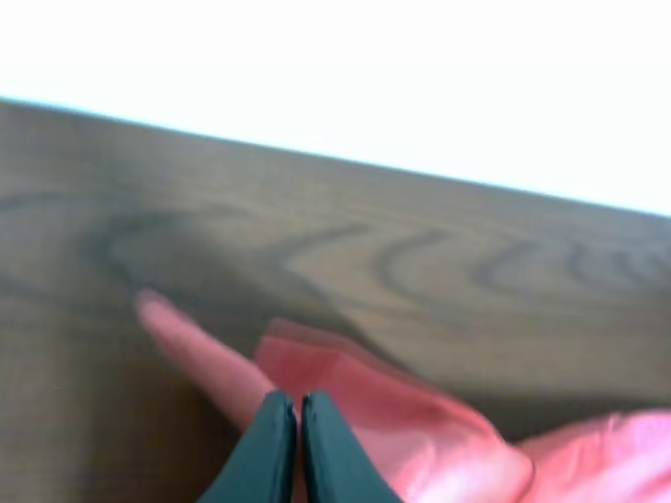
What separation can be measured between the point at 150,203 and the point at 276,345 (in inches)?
4.92

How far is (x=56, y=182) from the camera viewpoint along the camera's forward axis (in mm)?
267

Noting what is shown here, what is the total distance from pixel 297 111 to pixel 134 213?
13.9cm

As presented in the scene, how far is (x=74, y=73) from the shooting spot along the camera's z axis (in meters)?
0.269

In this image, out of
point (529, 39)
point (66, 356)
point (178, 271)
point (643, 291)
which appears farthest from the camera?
point (643, 291)

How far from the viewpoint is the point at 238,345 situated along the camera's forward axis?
279 mm

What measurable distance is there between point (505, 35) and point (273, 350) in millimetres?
256

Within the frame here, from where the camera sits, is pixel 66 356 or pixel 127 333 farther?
pixel 127 333

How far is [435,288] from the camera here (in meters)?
0.383

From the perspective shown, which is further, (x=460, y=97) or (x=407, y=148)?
(x=407, y=148)

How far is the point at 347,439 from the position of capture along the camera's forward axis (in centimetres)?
7.1

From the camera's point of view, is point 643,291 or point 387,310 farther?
point 643,291

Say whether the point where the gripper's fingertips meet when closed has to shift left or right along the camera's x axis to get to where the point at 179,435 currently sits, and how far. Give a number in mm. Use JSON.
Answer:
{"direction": "left", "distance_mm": 76}

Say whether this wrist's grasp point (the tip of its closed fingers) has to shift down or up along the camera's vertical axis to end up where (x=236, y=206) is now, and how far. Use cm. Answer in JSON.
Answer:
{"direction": "up", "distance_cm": 6.7}

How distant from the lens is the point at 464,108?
0.368 metres

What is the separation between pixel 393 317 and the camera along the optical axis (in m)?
0.349

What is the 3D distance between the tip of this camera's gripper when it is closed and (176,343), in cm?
18.5

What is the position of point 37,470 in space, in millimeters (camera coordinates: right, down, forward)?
(-142, 105, 204)

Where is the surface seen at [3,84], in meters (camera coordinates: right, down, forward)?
(-0.208, -0.105, 0.265)

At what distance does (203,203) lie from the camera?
31.1 centimetres

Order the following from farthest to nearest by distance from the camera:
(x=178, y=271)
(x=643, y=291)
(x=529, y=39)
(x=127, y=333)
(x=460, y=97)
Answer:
(x=643, y=291)
(x=460, y=97)
(x=529, y=39)
(x=178, y=271)
(x=127, y=333)

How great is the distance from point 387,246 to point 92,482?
0.259 meters

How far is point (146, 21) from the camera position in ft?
0.811

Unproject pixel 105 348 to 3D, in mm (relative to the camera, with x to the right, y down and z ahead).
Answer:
(-127, 54, 241)

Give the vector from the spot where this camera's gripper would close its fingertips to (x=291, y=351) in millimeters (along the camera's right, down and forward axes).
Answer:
(-19, 29, 188)

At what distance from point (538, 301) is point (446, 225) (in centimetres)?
11.4
